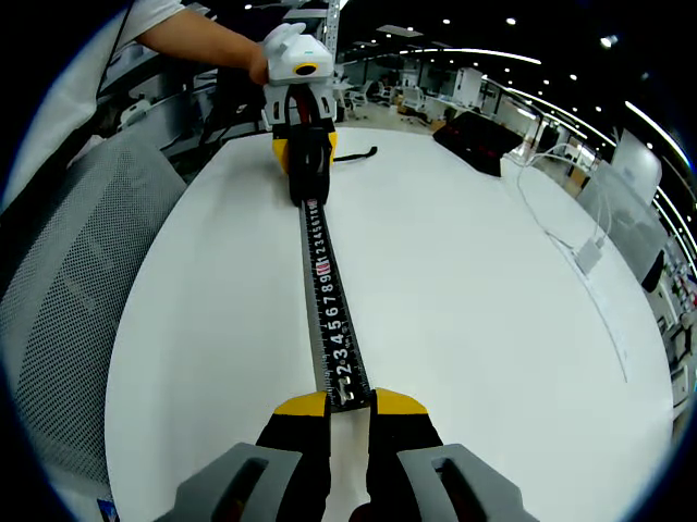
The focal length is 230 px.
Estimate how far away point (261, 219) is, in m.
0.233
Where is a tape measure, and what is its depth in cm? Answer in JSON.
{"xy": [332, 334], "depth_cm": 14.0}
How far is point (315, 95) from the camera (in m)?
0.231
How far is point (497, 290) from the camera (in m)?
0.195
